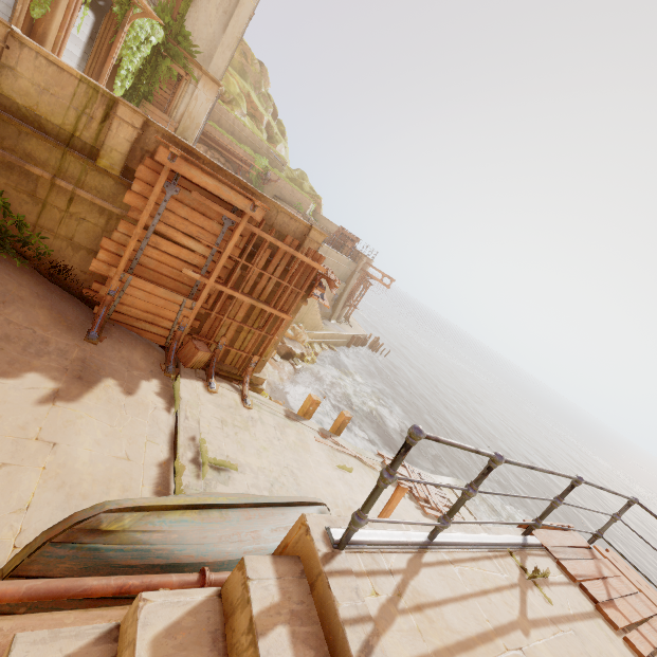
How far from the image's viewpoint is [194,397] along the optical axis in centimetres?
858

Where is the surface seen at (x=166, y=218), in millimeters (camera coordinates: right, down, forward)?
(-4014, -2724, 8387)

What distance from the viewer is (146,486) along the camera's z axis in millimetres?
5715

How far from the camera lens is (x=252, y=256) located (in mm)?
9770

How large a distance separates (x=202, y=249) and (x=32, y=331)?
4.06m

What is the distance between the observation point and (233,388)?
10.5 m

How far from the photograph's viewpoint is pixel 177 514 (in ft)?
14.5

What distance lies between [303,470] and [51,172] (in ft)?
30.8

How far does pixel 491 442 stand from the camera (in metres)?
37.8

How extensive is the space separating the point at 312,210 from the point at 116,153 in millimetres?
28192

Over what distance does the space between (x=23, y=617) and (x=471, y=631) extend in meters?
3.47

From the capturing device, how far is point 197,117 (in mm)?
17818

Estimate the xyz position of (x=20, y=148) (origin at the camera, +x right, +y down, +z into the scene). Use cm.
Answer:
(-634, -370, 697)

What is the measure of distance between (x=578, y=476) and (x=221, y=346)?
29.3ft

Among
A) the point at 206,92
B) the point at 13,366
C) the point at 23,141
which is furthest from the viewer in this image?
the point at 206,92

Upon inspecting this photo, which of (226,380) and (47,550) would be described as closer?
(47,550)

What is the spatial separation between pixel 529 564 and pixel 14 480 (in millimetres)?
6431

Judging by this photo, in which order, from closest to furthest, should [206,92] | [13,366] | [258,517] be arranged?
[258,517]
[13,366]
[206,92]

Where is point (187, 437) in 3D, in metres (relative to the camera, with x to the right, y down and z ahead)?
(-3.03, 2.35, 7.27)

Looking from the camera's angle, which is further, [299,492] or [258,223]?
[258,223]

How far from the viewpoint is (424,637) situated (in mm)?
2074

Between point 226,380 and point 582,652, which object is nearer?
point 582,652

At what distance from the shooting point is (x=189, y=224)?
28.4 ft
